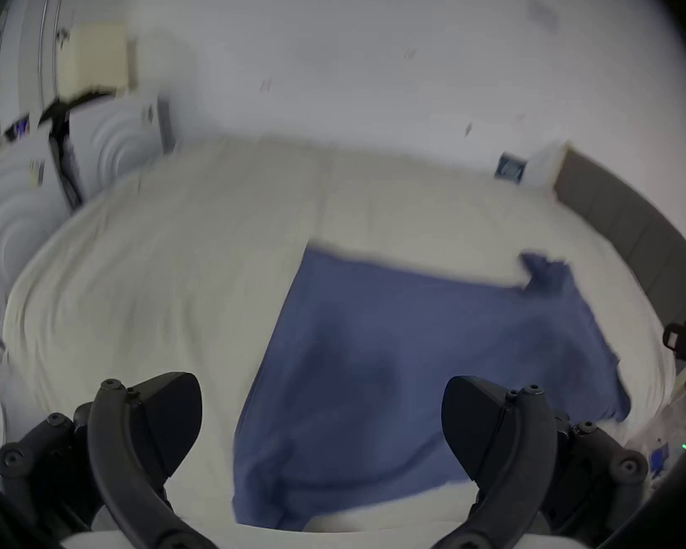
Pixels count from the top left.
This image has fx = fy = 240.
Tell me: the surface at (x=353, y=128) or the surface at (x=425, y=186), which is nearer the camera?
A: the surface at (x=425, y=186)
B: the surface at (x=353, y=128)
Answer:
A
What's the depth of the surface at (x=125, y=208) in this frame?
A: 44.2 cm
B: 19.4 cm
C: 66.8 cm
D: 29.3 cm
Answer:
A
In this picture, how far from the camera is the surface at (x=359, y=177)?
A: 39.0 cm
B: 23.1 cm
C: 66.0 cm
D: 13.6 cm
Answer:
C
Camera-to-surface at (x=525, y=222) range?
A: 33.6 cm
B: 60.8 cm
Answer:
B
